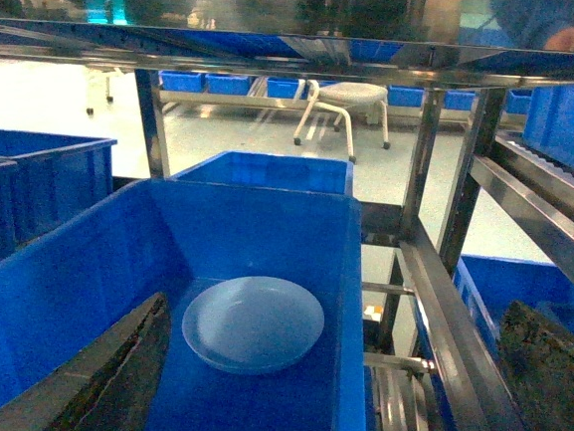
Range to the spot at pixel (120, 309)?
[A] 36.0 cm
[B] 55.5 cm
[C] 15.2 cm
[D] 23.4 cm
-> B
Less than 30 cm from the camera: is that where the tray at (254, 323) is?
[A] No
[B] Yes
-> A
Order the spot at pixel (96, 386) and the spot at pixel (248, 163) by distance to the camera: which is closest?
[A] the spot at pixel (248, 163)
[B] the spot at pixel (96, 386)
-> B
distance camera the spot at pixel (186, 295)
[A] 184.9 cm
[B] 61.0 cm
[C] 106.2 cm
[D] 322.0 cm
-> B
